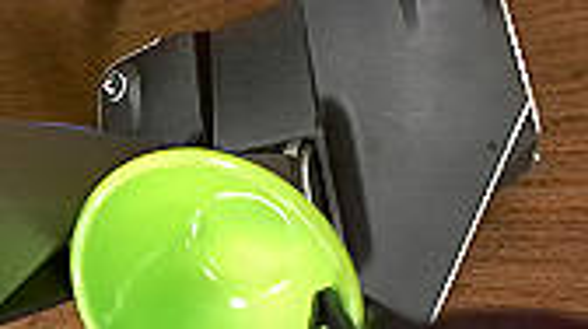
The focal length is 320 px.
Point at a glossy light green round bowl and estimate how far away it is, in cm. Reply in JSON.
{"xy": [208, 250], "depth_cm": 16.4}
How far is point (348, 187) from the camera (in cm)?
38.8
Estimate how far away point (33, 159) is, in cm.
14.3
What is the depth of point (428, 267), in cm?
34.8
